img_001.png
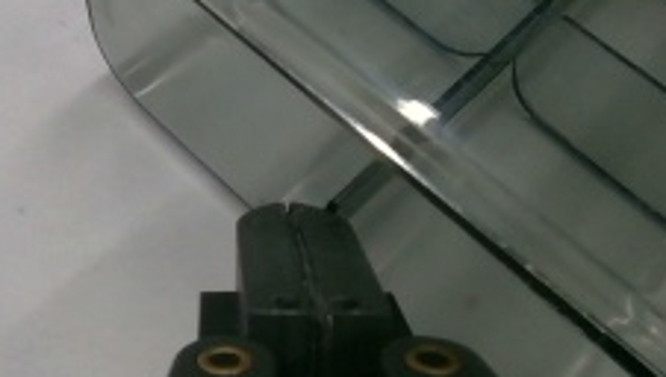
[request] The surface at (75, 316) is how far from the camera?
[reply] 10.8 cm
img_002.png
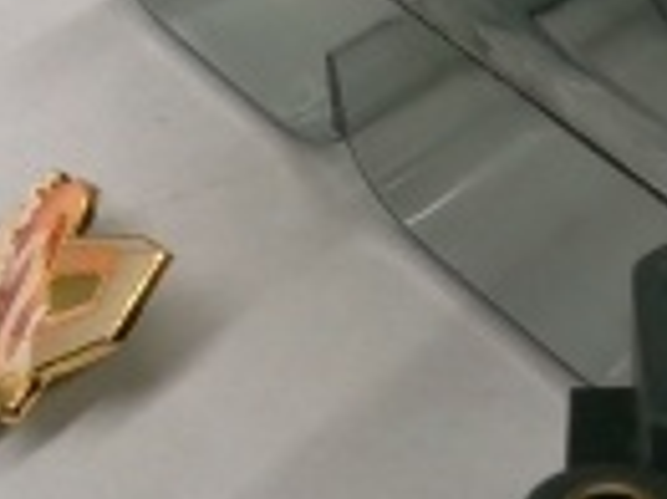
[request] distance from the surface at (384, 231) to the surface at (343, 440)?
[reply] 3.4 cm
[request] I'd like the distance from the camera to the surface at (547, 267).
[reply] 15.3 cm
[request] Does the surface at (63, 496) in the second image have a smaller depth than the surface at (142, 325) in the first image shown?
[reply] no
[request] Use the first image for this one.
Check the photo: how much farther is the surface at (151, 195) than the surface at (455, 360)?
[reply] 5.1 cm
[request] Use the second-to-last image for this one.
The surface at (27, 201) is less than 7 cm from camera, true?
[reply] no
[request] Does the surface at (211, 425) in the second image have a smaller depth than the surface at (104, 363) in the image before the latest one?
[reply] no
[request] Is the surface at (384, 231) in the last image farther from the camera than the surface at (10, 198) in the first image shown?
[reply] yes
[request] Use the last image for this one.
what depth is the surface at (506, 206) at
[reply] 15.9 cm
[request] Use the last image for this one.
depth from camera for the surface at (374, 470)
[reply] 13.8 cm
